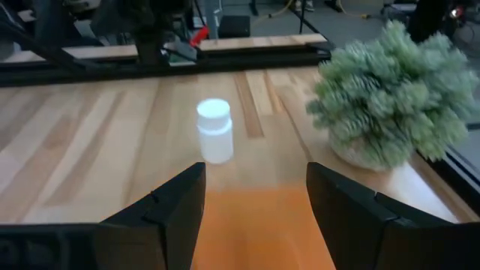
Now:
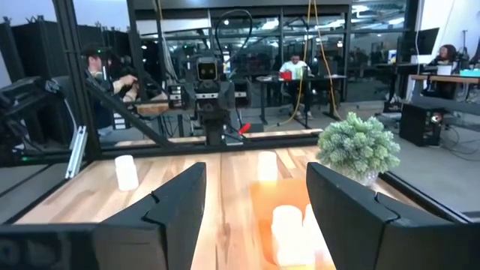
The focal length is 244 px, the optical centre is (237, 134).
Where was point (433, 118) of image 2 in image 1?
[453, 13]
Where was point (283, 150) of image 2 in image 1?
[259, 74]
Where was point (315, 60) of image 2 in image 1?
out of view
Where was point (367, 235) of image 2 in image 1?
on the gripper
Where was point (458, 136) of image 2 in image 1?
[473, 36]
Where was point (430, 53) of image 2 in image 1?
out of view
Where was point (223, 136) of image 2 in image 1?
[163, 51]
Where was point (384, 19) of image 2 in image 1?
out of view
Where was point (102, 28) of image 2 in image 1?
out of view
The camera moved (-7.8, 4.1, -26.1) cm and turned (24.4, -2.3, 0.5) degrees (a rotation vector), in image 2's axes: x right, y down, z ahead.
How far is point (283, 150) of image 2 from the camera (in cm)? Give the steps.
Same point in image 1: (259, 74)
Lens distortion: small
Corrected for the turn = (259, 74) rotated by (-24.4, 2.3, -0.5) degrees = (269, 179)
Parallax in y = 179 − 150 = 29 px
Pixels from centre = 179 − 134 = 45 px
Depth = (focal length × move down − pixels from centre × move ahead) ÷ parallax = (244 × 4.1 − 45 × (-26.1)) ÷ 29 = (1000.4 − (-1174.5)) ÷ 29 = 2174.9 ÷ 29 = 75.0 cm
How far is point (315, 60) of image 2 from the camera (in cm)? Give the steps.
Same point in image 1: out of view, so can't triangulate
Depth ≈ 418.6 cm
